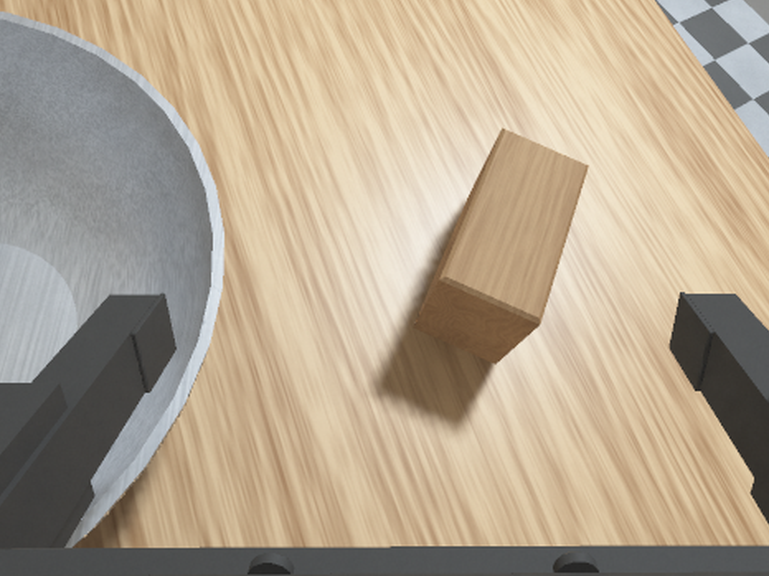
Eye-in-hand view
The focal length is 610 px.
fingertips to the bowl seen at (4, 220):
6.8 inches.
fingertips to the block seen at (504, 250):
2.8 inches.
